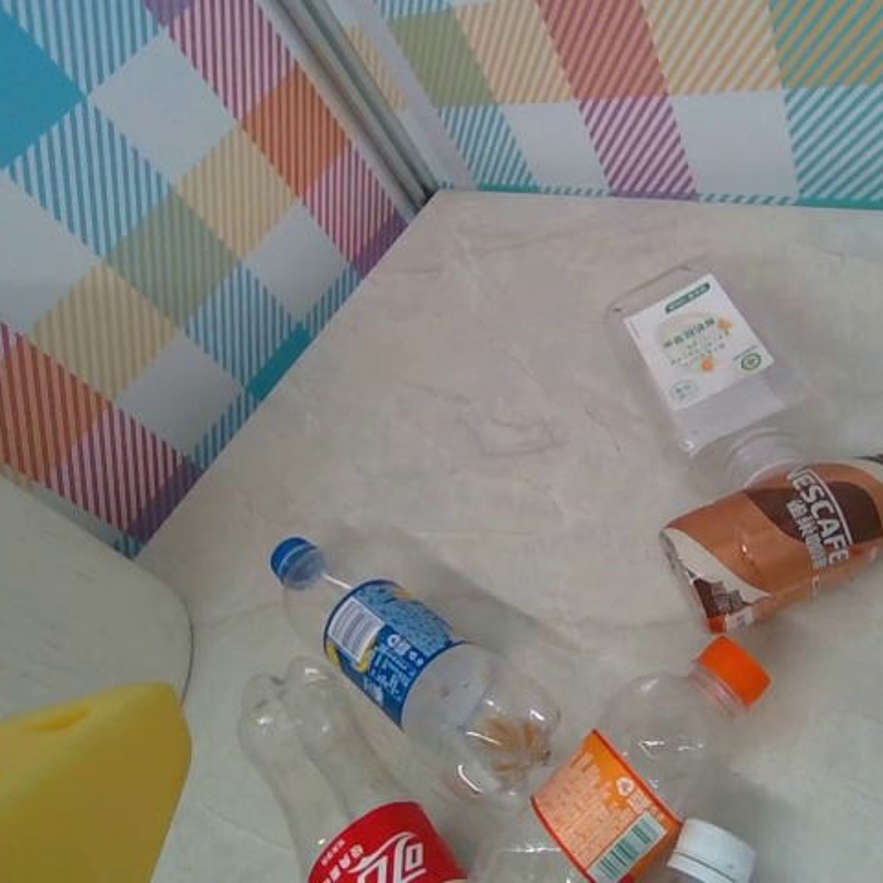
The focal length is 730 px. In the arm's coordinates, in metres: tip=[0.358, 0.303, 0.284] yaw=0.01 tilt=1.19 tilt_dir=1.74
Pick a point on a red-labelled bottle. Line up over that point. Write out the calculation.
Red-labelled bottle: pixel (385, 850)
Going straight down, the gripper lands: below the picture
Offset right in the picture: about -0.163 m
Offset up in the picture: about 0.035 m
Picture right, in the arm's axes = (cos(yaw), sin(yaw)) = (cos(0.01), sin(0.01)) = (1.000, 0.010)
Picture up, in the arm's axes = (-sin(yaw), cos(yaw)) = (-0.010, 1.000)
Move = offset right * picture right + offset up * picture up = -0.163 * (1.000, 0.010) + 0.035 * (-0.010, 1.000) = (-0.163, 0.033) m
Target = tip + move = (0.358, 0.303) + (-0.163, 0.033) = (0.195, 0.336) m
Length of the move = sqrt((-0.163)^2 + 0.033^2) = 0.166 m
Already lined up (within 0.02 m)? 0.166 >= 0.02, so no
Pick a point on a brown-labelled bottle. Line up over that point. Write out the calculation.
Brown-labelled bottle: pixel (817, 534)
Going straight down, the gripper lands: below the picture
Offset right in the picture: about 0.047 m
Offset up in the picture: about 0.142 m
Picture right, in the arm's axes = (cos(yaw), sin(yaw)) = (cos(0.01), sin(0.01)) = (1.000, 0.010)
Picture up, in the arm's axes = (-sin(yaw), cos(yaw)) = (-0.010, 1.000)
Move = offset right * picture right + offset up * picture up = 0.047 * (1.000, 0.010) + 0.142 * (-0.010, 1.000) = (0.046, 0.142) m
Target = tip + move = (0.358, 0.303) + (0.046, 0.142) = (0.404, 0.445) m
Length of the move = sqrt(0.046^2 + 0.142^2) = 0.149 m
Already lined up (within 0.02 m)? 0.149 >= 0.02, so no
